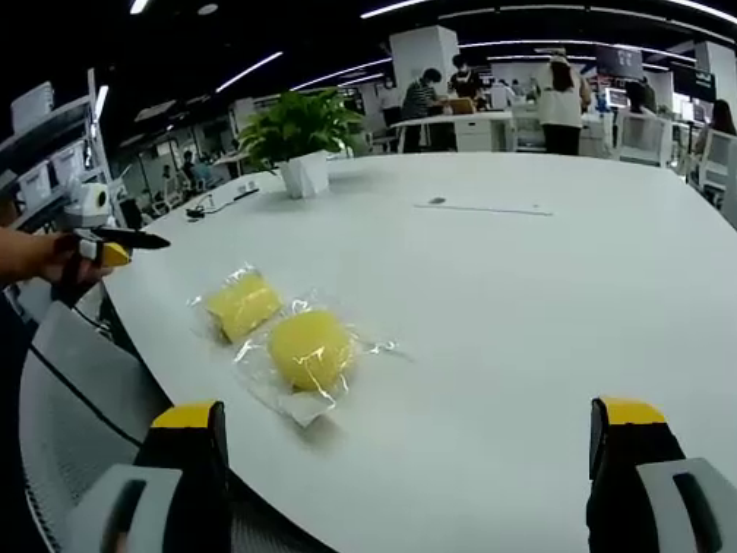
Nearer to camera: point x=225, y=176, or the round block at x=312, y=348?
The round block at x=312, y=348 is in front.

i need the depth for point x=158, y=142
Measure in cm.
It's roughly 472.8 cm from the lens.

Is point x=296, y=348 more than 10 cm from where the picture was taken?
Yes

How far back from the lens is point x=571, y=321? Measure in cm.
26.4 cm.

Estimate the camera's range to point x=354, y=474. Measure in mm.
Looks like 194 mm.

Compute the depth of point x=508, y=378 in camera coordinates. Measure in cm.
23.3 cm or so.

